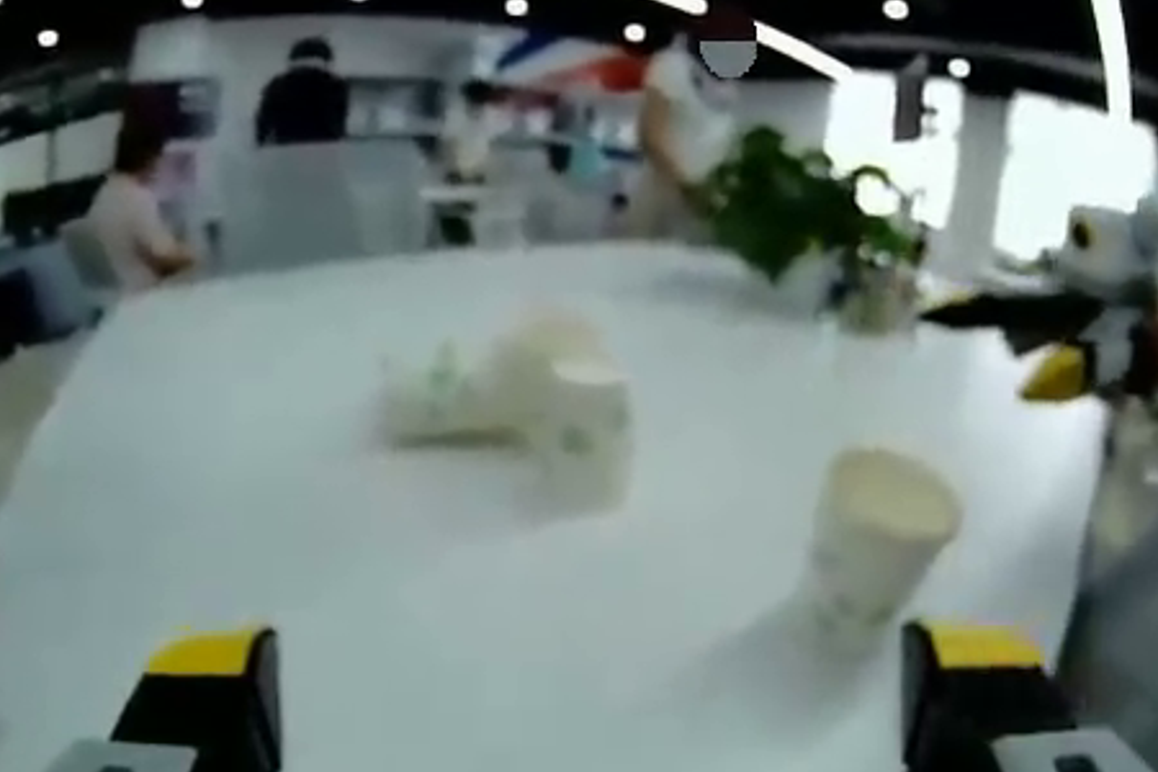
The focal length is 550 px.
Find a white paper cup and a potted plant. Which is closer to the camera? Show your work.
White paper cup: at (585, 433), depth ≈ 32.3 cm
Potted plant: at (781, 209), depth ≈ 77.1 cm
Comparison: 32.3 < 77.1
Answer: white paper cup
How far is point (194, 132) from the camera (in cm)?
214.1
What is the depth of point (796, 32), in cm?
426.5
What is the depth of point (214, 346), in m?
0.561
